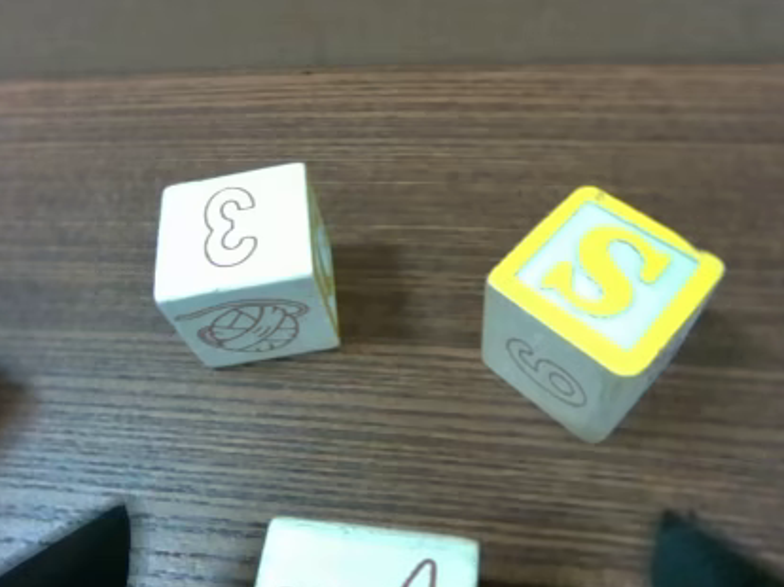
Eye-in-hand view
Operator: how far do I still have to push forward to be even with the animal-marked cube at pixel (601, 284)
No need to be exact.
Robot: 25 millimetres.
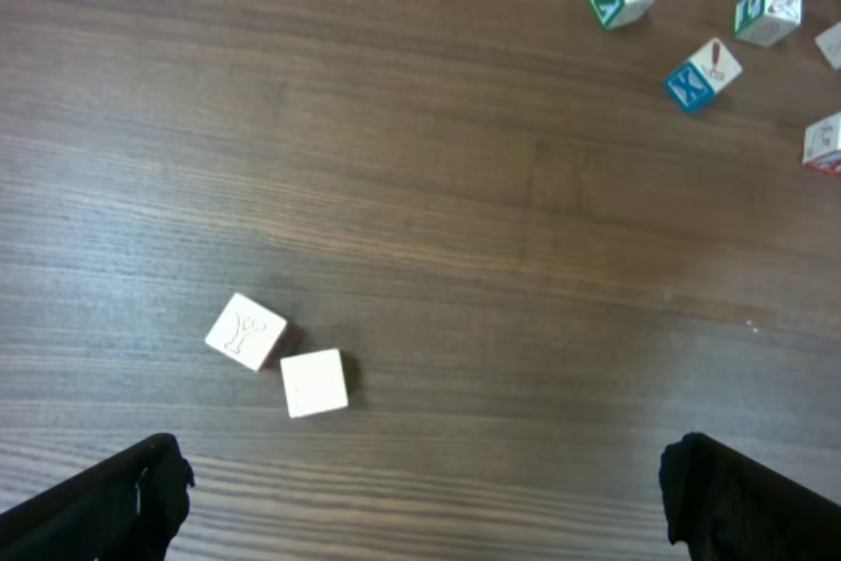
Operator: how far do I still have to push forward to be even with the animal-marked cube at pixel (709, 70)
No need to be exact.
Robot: 291 millimetres.
